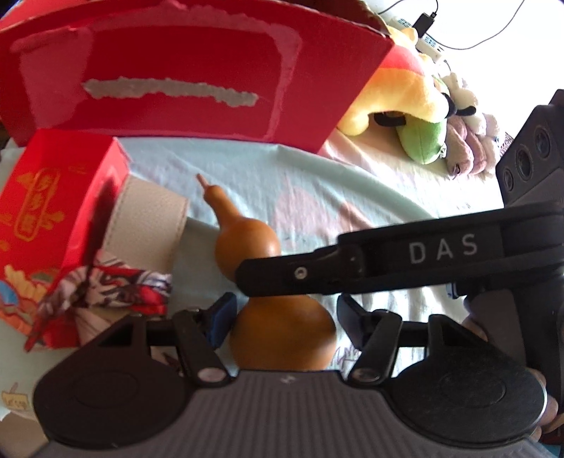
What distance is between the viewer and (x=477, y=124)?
29.5cm

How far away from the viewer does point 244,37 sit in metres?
0.11

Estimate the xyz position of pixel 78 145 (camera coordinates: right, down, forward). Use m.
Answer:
(-0.123, -0.052, 0.109)

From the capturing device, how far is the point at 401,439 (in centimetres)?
3.7

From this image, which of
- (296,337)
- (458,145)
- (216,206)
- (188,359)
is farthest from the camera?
(458,145)

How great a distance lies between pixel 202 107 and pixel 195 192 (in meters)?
0.06

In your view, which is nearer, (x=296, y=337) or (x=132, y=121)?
(x=296, y=337)

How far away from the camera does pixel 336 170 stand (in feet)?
0.71

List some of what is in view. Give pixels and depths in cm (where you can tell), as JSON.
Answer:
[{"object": "small red box", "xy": [53, 226]}, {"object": "large red box", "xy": [176, 70], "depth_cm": 12.6}, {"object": "beige case", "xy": [148, 218], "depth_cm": 13.2}, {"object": "pale cloth", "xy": [317, 197], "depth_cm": 20.5}, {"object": "gourd", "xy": [282, 338], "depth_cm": 11.3}]

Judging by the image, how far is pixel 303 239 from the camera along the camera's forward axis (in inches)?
7.42

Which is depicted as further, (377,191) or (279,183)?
(377,191)

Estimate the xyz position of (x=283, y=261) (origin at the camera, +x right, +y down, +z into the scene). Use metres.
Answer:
(-0.003, 0.011, 0.106)

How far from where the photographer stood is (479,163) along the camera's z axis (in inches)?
12.31

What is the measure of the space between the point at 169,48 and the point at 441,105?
231 millimetres

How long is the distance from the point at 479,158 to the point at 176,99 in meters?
0.40

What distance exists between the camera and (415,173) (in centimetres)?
26.2

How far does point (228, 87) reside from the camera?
148 millimetres

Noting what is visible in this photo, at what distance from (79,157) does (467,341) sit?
0.20 metres
